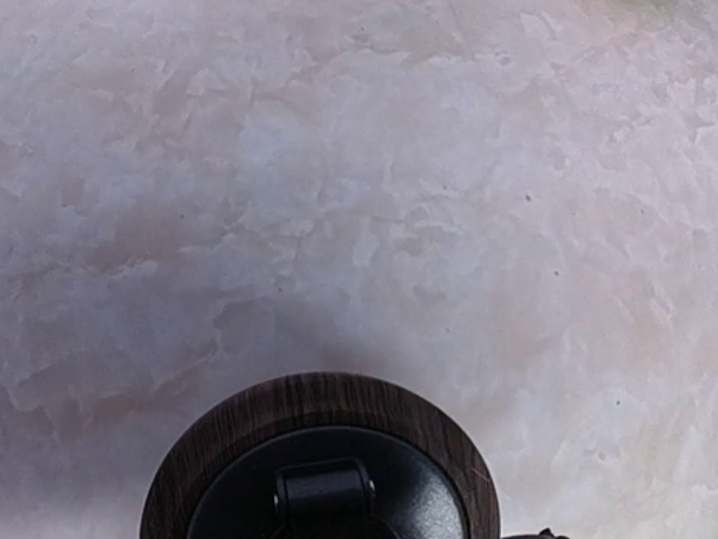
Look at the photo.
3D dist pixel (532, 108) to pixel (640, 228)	6.9 cm
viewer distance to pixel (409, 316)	18.5 cm
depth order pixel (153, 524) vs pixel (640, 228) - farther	pixel (640, 228)
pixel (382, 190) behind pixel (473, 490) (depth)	7.1 cm
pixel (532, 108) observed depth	21.9 cm
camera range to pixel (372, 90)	20.7 cm
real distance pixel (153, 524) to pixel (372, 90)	17.1 cm
